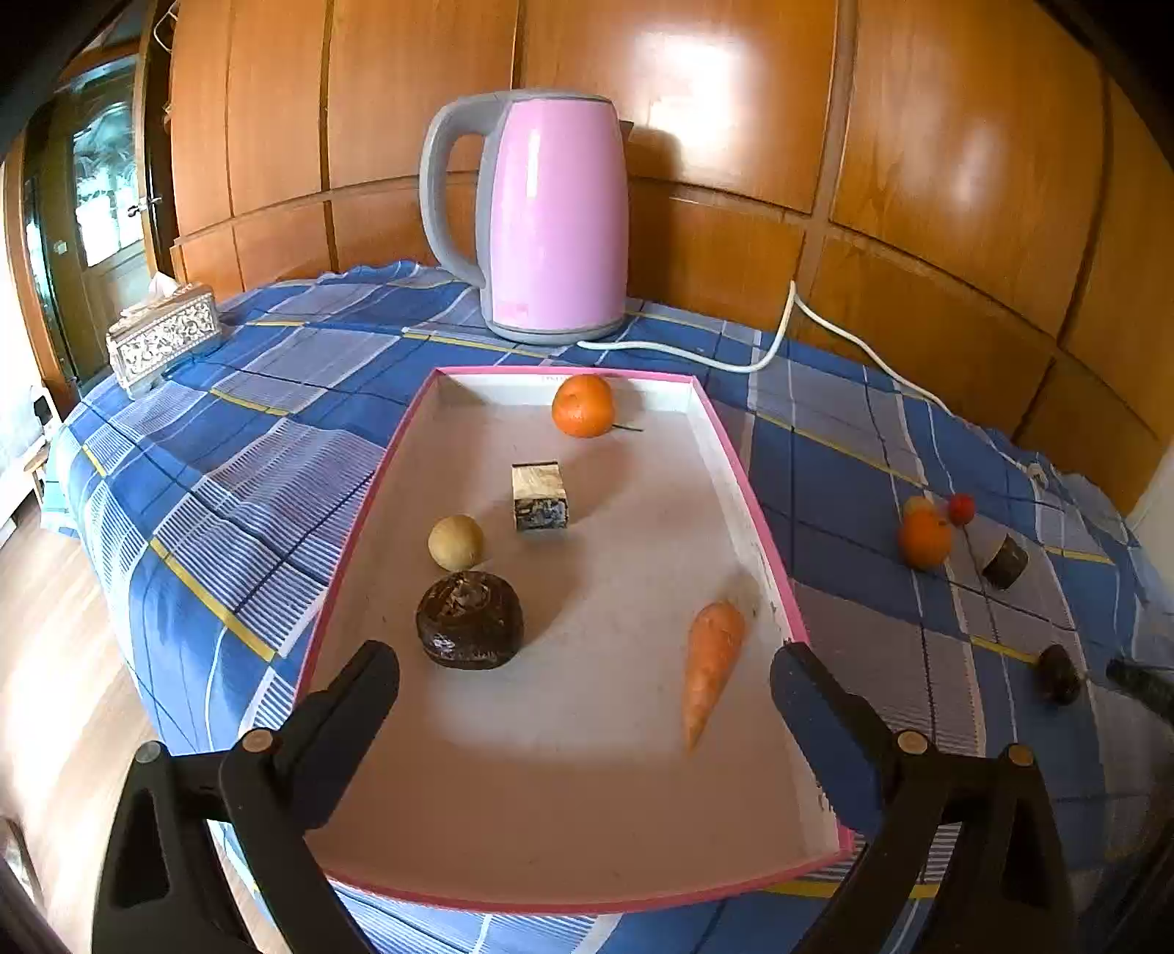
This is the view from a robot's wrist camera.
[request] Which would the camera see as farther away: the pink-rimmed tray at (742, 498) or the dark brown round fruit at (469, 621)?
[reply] the pink-rimmed tray
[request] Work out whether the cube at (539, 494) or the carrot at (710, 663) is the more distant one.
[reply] the cube
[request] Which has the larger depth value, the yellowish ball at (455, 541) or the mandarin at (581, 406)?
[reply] the mandarin
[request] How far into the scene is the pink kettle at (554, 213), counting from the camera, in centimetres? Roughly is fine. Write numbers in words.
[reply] thirty-one centimetres
